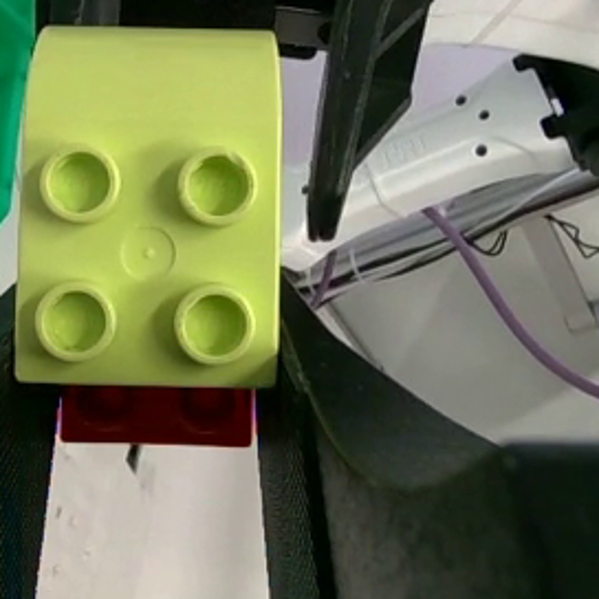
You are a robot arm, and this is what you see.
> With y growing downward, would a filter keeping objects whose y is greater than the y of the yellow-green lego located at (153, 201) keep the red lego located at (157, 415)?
yes
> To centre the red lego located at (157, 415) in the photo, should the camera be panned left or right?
left
